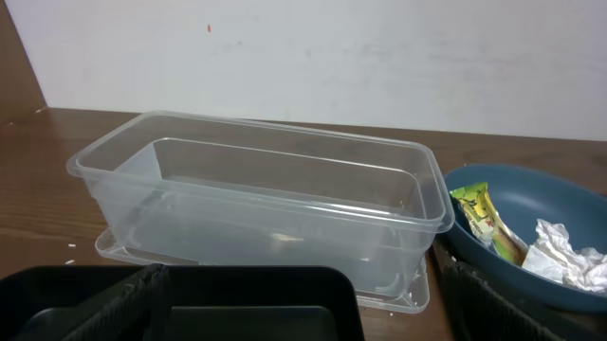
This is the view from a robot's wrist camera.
Operator: Say the depth of the spot at pixel <279, 62>. Use cm.
Robot: Approximately 56.1 centimeters
Operator: Given the spot at pixel <170, 229> and the spot at pixel <199, 136>, return the one closer to the camera.
Robot: The spot at pixel <170, 229>
Operator: What's the as-the-crow-flies distance from the spot at pixel <13, 59> to the black tray seen at <256, 303>, in cm?
Robot: Approximately 65.8 centimeters
Operator: Tell me: the spot at pixel <13, 59> or the spot at pixel <288, 312>, which is nearer the camera?
Robot: The spot at pixel <288, 312>
Operator: Estimate the distance that separates the spot at pixel <279, 62> and the spot at pixel <64, 290>. Use cm.
Robot: Approximately 45.5 centimeters
Operator: I'm wondering how far the spot at pixel <170, 229> is from the spot at pixel <199, 136>. Use cm.
Robot: Approximately 12.1 centimeters
Operator: the depth at the spot at pixel <229, 215>, in cm?
Robot: Approximately 25.6 centimeters
